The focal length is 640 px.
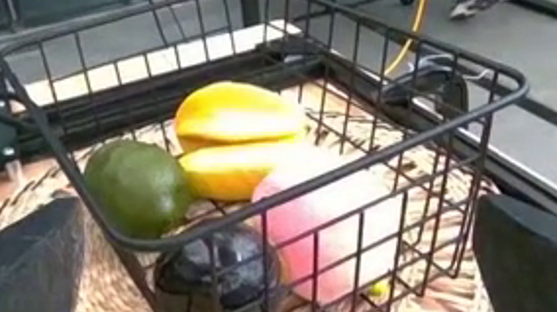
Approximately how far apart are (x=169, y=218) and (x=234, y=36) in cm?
36.7

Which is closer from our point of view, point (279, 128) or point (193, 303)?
point (193, 303)

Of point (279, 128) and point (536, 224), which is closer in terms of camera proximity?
point (536, 224)

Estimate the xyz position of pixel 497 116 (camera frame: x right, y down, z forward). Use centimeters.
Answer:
(74.2, -13.8, 223.8)

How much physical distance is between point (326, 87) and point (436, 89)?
0.108 m

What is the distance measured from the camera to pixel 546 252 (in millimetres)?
90

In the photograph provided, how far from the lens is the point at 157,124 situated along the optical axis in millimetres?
584

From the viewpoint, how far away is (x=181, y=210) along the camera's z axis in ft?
1.340

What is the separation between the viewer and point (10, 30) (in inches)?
127.23

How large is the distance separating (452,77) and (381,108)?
6.6 cm

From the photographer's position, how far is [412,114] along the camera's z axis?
537 millimetres

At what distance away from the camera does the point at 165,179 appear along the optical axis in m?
0.401

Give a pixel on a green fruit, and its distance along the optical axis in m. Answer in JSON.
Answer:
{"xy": [134, 185], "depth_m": 0.391}

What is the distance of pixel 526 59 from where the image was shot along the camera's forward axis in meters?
2.589

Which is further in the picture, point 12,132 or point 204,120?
point 12,132

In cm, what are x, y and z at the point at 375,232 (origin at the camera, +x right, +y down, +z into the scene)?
(4.7, 3.7, 32.5)

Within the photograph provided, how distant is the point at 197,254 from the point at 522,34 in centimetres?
280.8

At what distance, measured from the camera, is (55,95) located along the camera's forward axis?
24.31 inches
